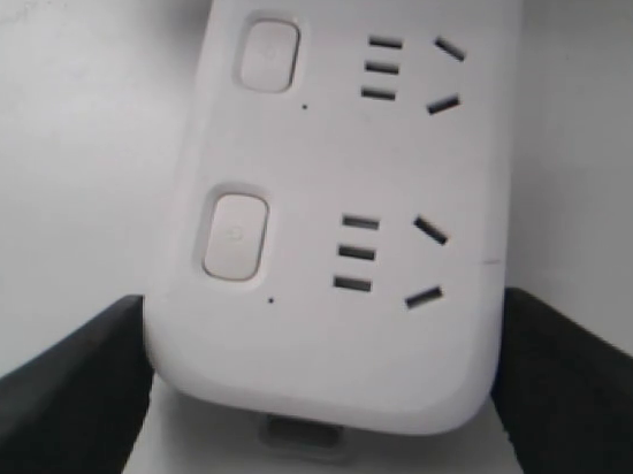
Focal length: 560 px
Which is closest to the camera between point (180, 253) and point (139, 88)? -> point (180, 253)
How far away from the viewer does point (134, 10) sit, in m? -> 0.159 m
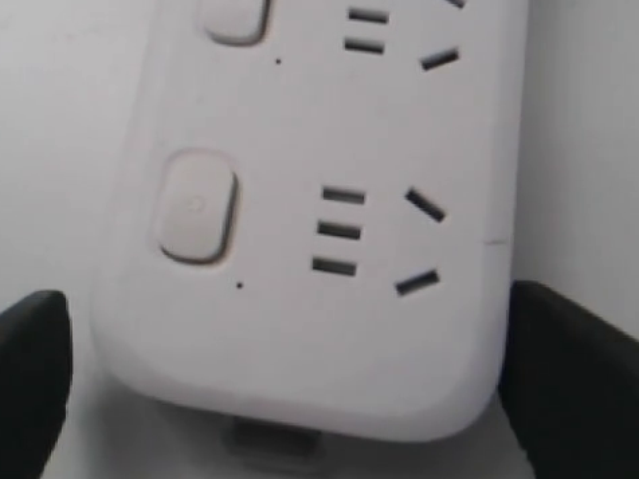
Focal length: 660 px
Which is closest to the camera between point (278, 226) and point (584, 20)? -> point (278, 226)
How far away from the viewer does point (141, 342) sit, in m? -> 0.108 m
